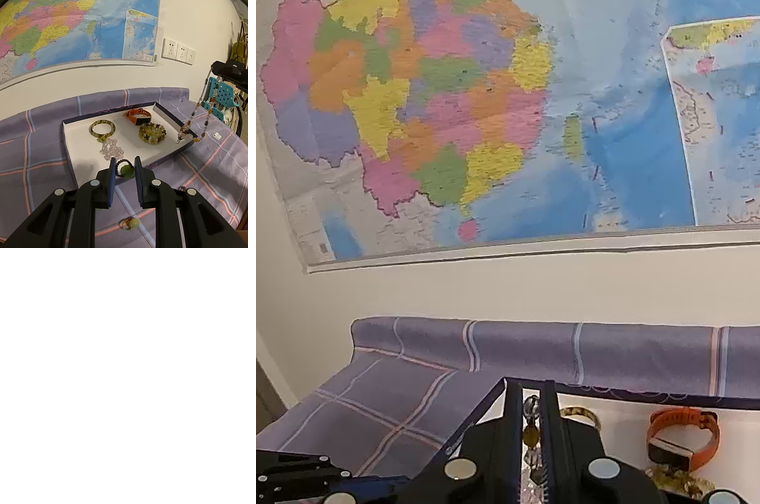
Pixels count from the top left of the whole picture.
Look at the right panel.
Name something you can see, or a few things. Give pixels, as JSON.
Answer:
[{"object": "long multicoloured bead necklace", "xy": [531, 435]}]

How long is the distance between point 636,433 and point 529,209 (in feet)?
0.87

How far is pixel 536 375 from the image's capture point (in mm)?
492

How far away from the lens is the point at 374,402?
49.3 cm

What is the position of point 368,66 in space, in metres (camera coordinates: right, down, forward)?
(-0.198, -0.265, 0.481)

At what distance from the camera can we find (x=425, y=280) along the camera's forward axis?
0.59m

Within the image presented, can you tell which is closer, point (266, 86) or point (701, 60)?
point (701, 60)

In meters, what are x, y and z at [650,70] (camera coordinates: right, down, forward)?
(0.127, -0.170, 0.312)

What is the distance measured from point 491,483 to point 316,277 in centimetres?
84.3

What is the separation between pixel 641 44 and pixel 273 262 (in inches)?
39.46

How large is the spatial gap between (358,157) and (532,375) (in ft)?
1.37

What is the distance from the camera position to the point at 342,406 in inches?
19.76

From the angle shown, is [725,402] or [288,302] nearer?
[725,402]

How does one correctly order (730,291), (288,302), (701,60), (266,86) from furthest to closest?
(288,302), (266,86), (730,291), (701,60)

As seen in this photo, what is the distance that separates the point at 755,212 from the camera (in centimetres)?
30.9

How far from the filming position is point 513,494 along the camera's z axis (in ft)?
0.23

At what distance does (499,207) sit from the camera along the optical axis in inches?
18.24

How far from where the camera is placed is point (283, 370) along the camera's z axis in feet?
4.34
